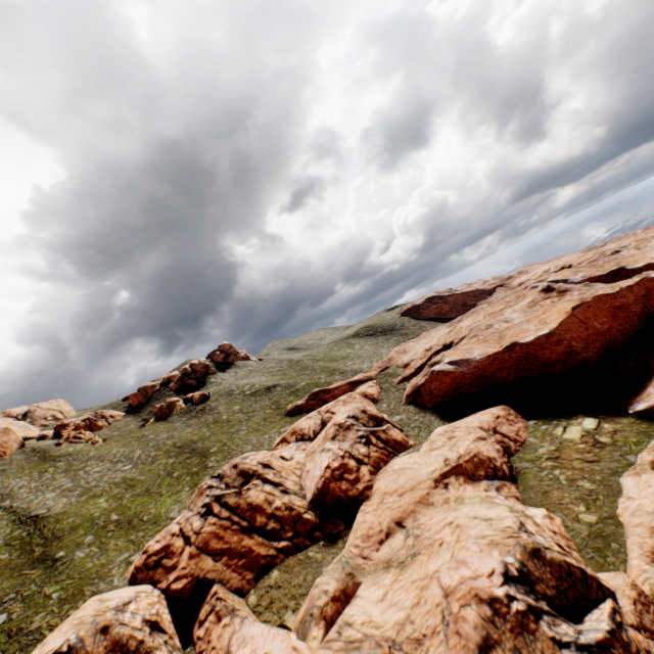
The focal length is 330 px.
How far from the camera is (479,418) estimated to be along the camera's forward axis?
125ft

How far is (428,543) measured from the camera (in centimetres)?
2355

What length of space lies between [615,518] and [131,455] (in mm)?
66624

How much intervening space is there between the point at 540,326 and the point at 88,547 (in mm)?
62730

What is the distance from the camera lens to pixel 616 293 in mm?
44219

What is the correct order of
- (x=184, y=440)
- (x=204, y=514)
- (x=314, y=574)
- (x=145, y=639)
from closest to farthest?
1. (x=145, y=639)
2. (x=314, y=574)
3. (x=204, y=514)
4. (x=184, y=440)

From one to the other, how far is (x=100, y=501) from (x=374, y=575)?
133ft

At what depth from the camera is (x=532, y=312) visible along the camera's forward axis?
54062mm

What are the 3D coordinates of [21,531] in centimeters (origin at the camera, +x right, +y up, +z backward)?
(-3854, -2588, -4131)

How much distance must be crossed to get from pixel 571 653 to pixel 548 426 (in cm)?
2658

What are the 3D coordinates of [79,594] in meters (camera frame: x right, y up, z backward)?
(-23.98, -25.86, -31.64)

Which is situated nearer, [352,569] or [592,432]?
[352,569]

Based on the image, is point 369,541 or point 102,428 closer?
point 369,541

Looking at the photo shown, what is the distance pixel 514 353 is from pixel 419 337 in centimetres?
3118

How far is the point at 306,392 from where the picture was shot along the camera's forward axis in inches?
2623

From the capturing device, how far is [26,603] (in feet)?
104

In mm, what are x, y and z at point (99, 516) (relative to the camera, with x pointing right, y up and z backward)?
(-29160, -24311, -41938)

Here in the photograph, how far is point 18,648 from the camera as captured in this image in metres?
27.8

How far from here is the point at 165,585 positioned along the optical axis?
27859 millimetres

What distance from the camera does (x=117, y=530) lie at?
129 ft

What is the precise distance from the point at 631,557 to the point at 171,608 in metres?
33.8

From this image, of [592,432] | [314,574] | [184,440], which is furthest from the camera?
[184,440]

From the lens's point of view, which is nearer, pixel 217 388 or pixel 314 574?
pixel 314 574
